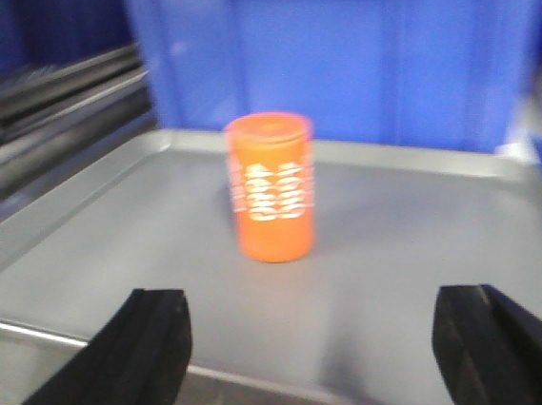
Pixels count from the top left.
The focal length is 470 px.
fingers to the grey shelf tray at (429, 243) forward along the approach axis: 17 centimeters
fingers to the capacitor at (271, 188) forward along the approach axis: 15 centimeters
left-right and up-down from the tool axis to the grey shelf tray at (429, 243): right 8 centimeters, down 7 centimeters
